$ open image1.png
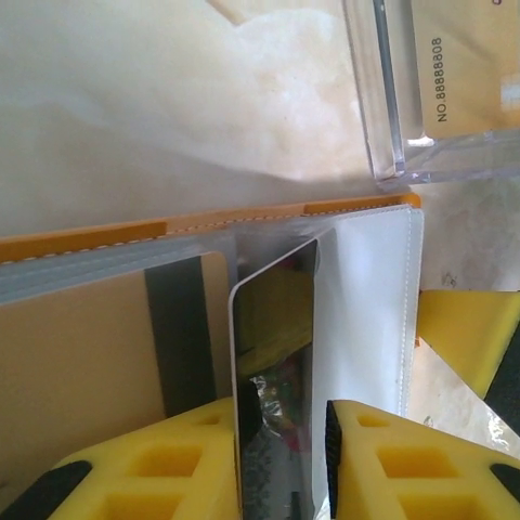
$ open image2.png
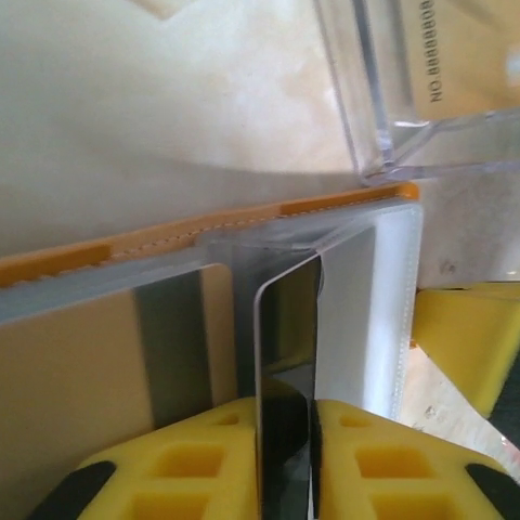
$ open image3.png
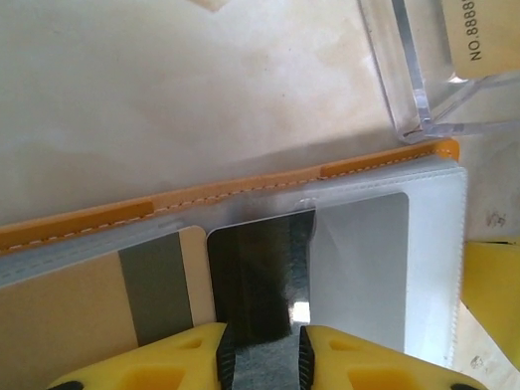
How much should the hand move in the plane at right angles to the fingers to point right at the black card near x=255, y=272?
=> left 0.3 centimeters, up 1.6 centimeters
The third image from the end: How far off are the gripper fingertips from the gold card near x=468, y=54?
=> 11.5 centimeters
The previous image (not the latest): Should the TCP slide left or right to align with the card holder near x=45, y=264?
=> left
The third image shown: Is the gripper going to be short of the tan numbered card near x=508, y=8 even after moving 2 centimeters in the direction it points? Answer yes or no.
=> yes
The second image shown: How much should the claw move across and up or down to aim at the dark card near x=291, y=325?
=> left 0.0 centimeters, up 2.7 centimeters
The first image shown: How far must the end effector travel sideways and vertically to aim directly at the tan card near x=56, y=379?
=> left 4.0 centimeters, up 2.3 centimeters
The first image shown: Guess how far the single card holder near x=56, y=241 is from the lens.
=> 7.8 centimeters
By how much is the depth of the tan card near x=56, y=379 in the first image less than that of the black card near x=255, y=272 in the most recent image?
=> 2.1 centimeters
